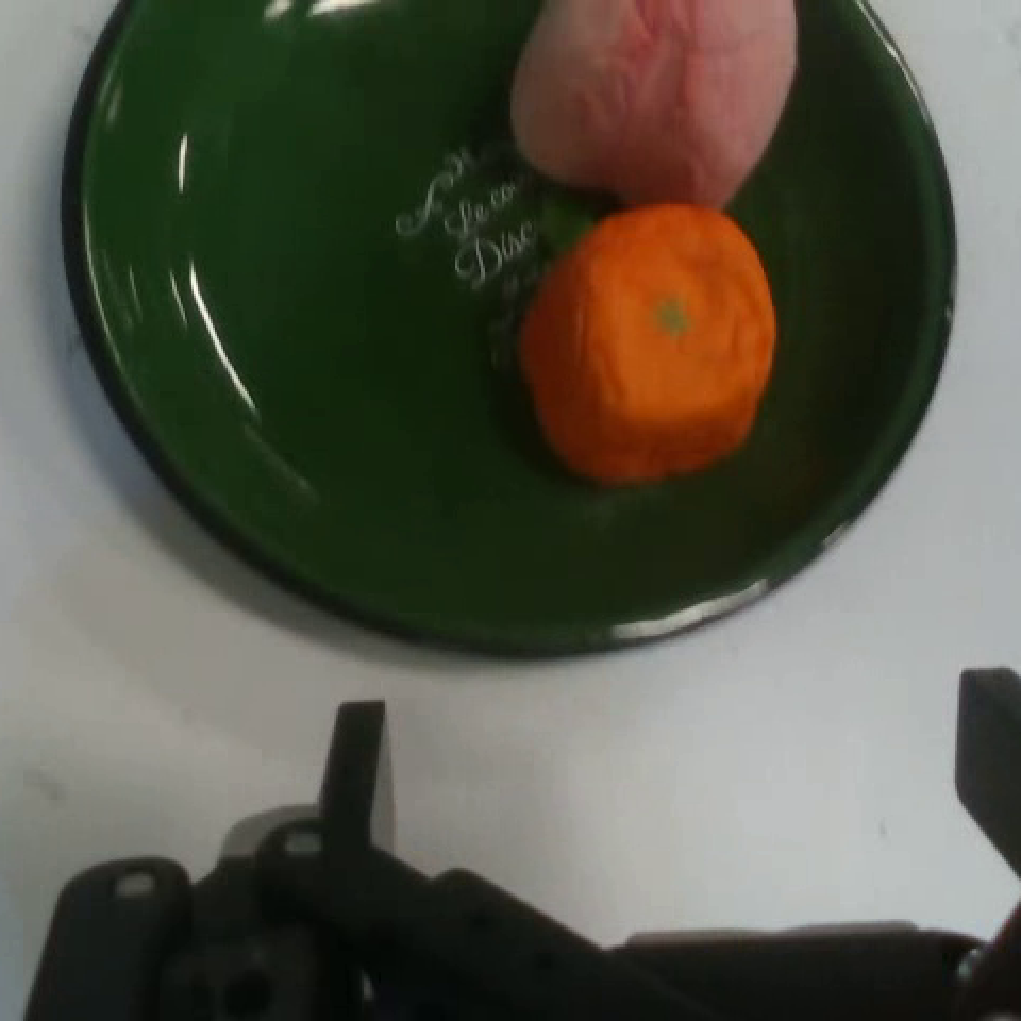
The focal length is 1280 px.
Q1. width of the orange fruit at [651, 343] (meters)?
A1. 0.063

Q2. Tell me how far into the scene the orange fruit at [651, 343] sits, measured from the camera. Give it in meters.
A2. 0.298

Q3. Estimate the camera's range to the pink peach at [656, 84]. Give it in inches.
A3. 12.0

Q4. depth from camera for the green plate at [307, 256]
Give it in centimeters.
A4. 34.3

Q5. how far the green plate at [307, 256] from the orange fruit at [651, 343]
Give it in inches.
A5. 3.9

